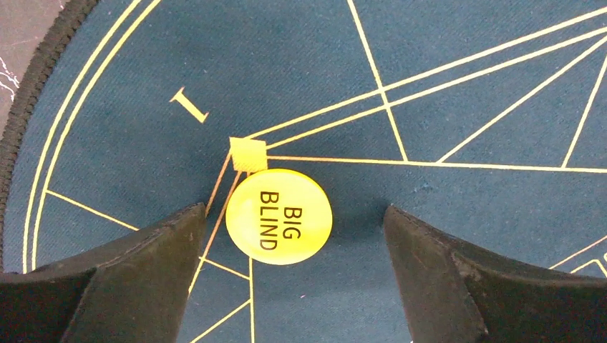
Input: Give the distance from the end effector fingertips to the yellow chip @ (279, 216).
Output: 0.8 cm.
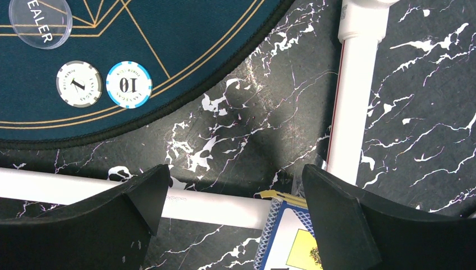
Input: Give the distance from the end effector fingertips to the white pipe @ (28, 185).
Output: 19.1 cm.
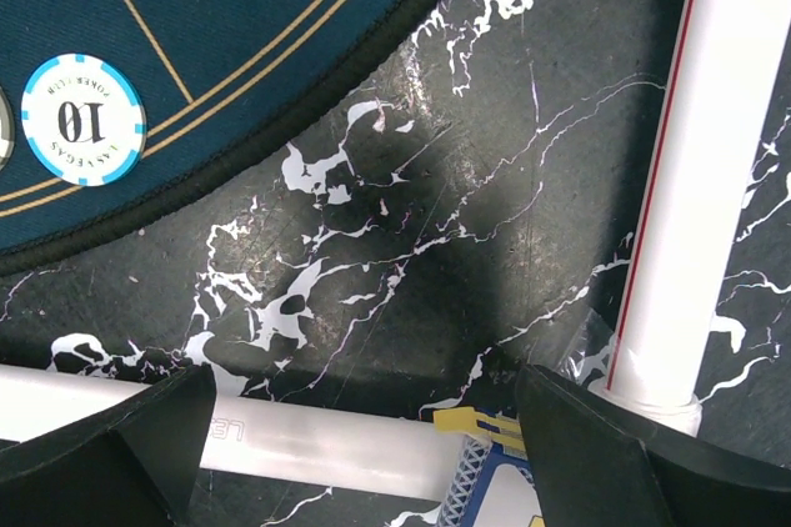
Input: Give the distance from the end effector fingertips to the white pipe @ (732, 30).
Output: 13.2 cm.
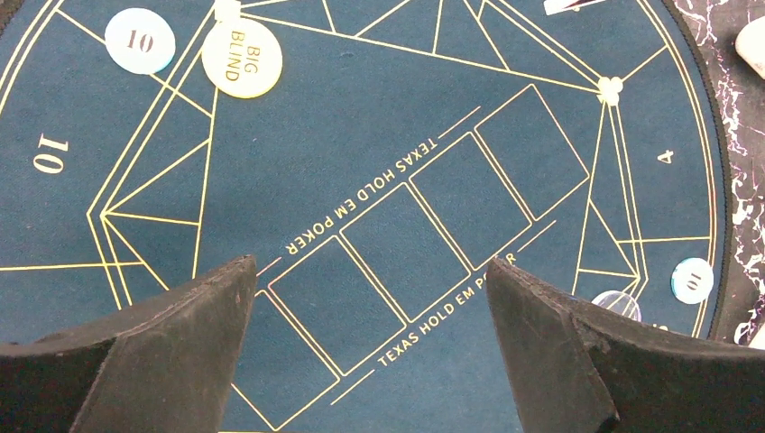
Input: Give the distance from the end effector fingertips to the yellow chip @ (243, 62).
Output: 18.4 cm.
